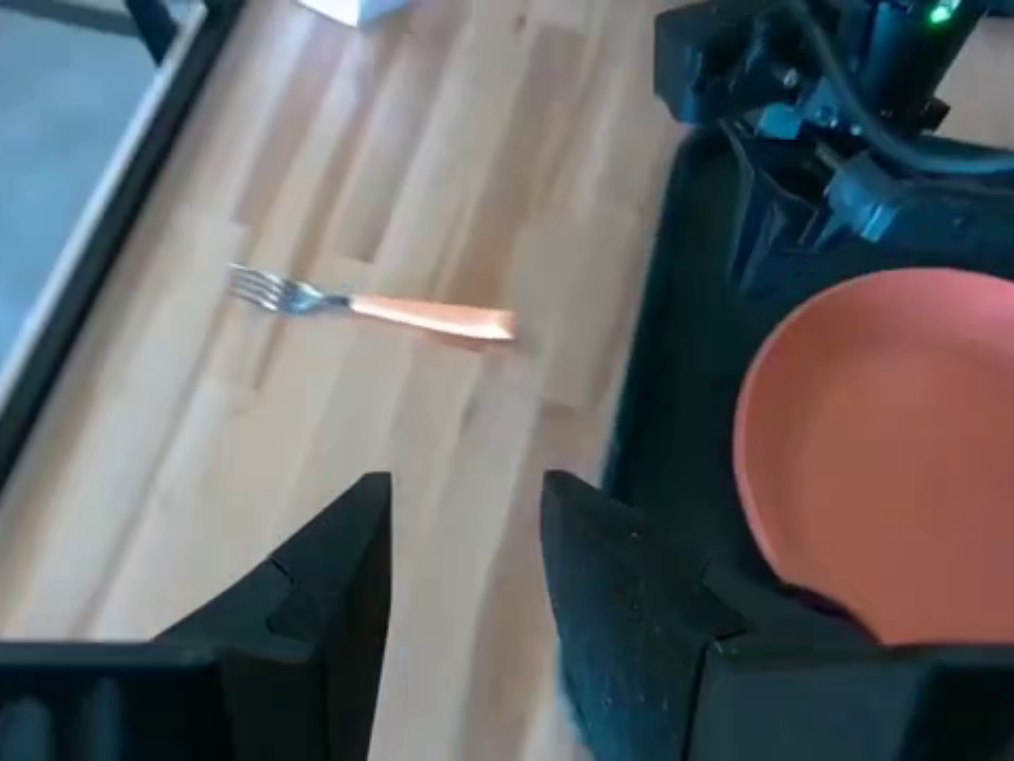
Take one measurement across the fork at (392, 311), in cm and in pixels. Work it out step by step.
Real size ≈ 20.7 cm
Opposite edges: (228, 283), (515, 333)
Apparent size = √((515 - 228)² + (333 - 283)²) = 291 px
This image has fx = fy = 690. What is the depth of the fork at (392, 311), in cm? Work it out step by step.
Distance = focal length × real size / apparent size = 690 × 20.7 / 291 = 49.1 cm
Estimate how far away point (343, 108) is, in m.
0.536
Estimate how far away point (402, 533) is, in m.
0.428
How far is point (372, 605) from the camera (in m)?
0.081
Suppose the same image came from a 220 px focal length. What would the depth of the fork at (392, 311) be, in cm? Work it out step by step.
Distance = focal length × real size / apparent size = 220 × 20.7 / 291 = 15.6 cm
